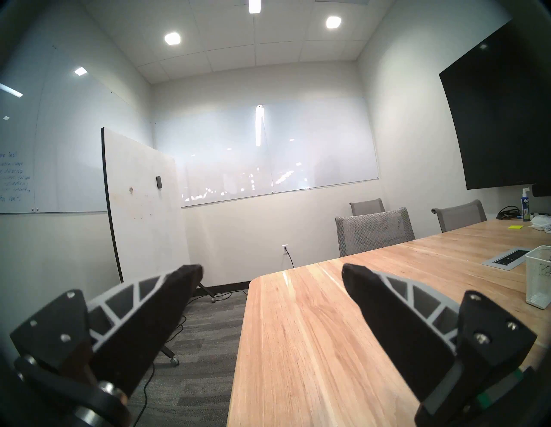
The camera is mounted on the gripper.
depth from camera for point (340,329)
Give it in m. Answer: ~0.437 m.
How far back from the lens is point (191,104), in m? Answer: ~2.698 m.
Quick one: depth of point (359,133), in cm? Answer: ~280.3 cm.
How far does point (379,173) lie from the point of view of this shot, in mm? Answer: ~2803 mm.
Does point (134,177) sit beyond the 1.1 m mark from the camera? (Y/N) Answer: Y.
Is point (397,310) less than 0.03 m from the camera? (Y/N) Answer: N.
